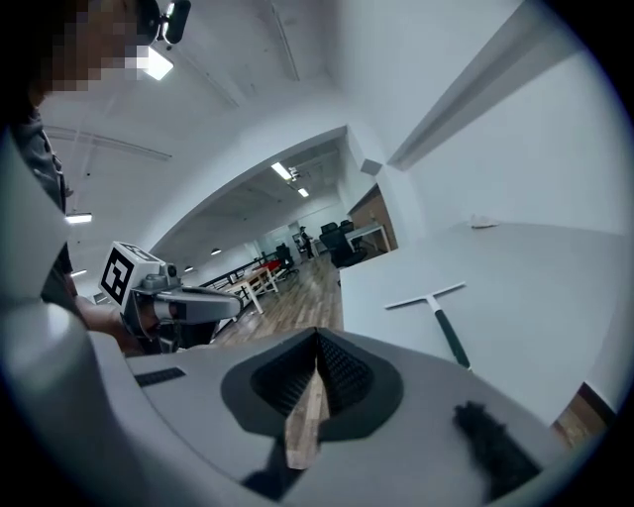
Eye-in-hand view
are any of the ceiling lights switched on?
yes, several are lit
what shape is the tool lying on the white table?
it's shaped like a letter t, with a long thin bar across the end of a straight handle.
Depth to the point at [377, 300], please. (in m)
Approximately 0.49 meters
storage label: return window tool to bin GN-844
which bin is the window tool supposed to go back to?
bin GN-844
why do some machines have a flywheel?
a flywheel stores spinning energy so the machine runs more smoothly.
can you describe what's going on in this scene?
it's a wide fisheye view of a large indoor room with white walls, a wood-look floor, and desks and chairs in the background. a pale gripper with dark jaws fills the bottom, and a white table on the right has a tool with a dark handle on it. a person is partly visible on the left, next to a device with a black and white marker.
